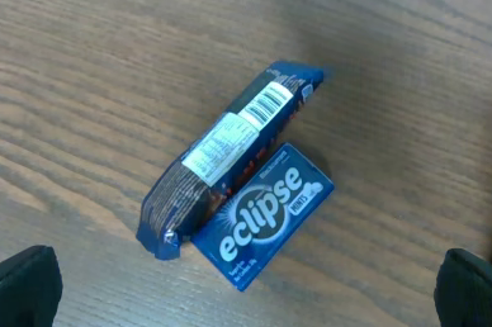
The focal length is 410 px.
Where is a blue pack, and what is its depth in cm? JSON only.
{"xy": [251, 226], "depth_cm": 21.8}
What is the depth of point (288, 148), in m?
0.23
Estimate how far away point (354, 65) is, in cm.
27.8
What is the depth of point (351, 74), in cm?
27.6
